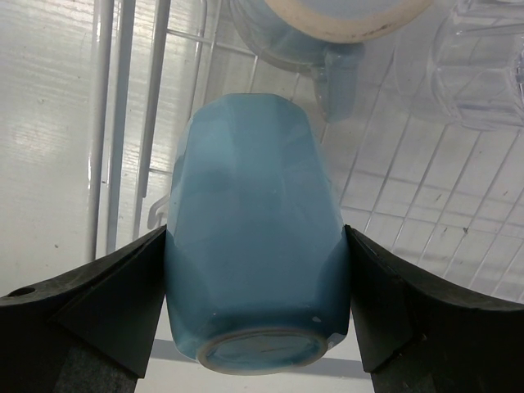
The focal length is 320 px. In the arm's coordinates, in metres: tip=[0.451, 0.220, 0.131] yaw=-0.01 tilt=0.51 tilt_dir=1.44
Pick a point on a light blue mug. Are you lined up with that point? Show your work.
Light blue mug: pixel (257, 253)
Going straight down, the gripper lands at: (257, 234)
Gap right in the picture ≈ 0.000 m
Gap up in the picture ≈ 0.016 m, ignoring height (the point only appears below the landing spot because of the viewpoint)
Picture right, in the arm's axes = (cos(yaw), sin(yaw)) = (cos(-0.01), sin(-0.01)) = (1.000, -0.010)
Picture up, in the arm's axes = (-sin(yaw), cos(yaw)) = (0.010, 1.000)
Move = gap right * picture right + gap up * picture up = 0.000 * (1.000, -0.010) + 0.016 * (0.010, 1.000) = (0.000, 0.016) m
Target = tip + move = (0.451, 0.220) + (0.000, 0.016) = (0.451, 0.236) m
Distance to move = sqrt(0.000^2 + 0.016^2) = 0.016 m
Lined up (within 0.02 m)? 0.016 < 0.02, so yes
